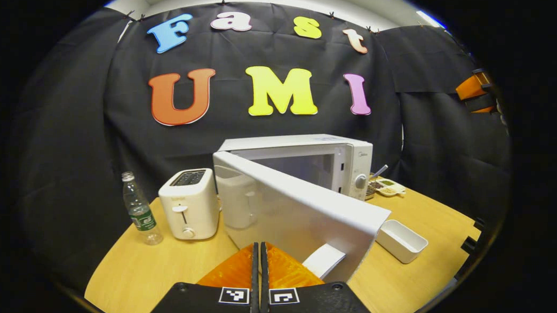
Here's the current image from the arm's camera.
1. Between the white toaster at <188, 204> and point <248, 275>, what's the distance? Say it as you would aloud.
Thirty centimetres
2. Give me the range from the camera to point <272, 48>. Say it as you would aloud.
Seventy-two centimetres
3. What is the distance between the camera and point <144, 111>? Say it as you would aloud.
Fifty-four centimetres
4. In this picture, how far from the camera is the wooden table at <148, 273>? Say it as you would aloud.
Nineteen centimetres
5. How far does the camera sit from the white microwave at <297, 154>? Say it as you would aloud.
Thirty-nine centimetres
